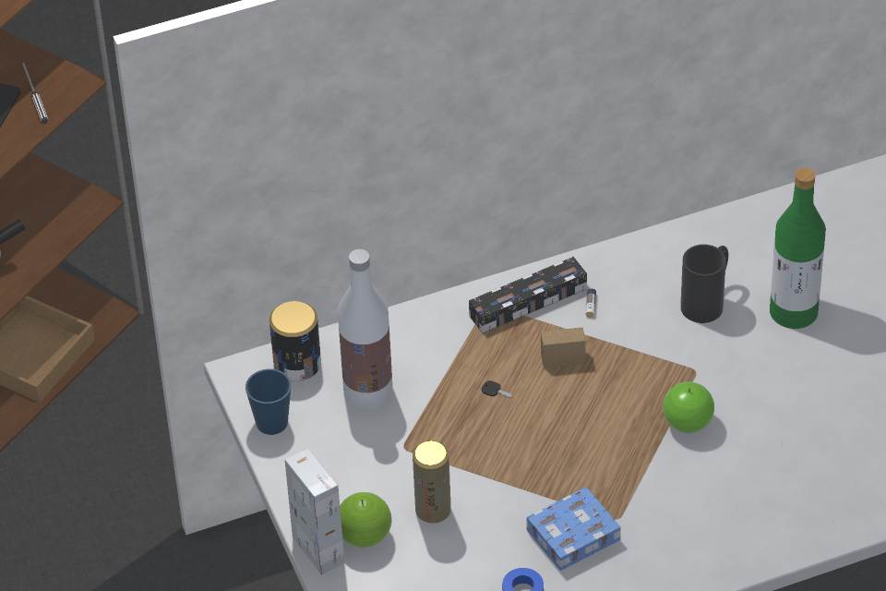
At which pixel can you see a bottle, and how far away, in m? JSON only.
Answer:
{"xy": [798, 258], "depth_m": 4.679}

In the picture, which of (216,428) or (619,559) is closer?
(619,559)

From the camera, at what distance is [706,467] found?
15.124 ft

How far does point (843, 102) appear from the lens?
5331 millimetres

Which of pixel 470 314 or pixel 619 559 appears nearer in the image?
pixel 619 559

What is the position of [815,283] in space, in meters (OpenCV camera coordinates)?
(0.573, -0.019, 4.734)

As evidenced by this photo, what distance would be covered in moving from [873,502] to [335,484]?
0.81m

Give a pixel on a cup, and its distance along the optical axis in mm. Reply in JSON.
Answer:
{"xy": [269, 400], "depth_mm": 4691}

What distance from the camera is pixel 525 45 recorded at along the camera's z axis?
4941mm

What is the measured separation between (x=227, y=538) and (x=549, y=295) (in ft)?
3.11

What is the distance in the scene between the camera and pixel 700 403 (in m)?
4.61

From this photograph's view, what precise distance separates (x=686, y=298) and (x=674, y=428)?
0.816 ft

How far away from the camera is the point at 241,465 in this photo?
5400mm

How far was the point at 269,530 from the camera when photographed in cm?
547.7

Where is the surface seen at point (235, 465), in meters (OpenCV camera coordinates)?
(-0.363, 0.299, 5.394)

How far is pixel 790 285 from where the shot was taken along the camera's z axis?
4.73 metres

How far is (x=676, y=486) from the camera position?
4.59 metres

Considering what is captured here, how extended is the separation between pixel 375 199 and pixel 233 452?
59.1 cm

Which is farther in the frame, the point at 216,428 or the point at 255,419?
the point at 216,428
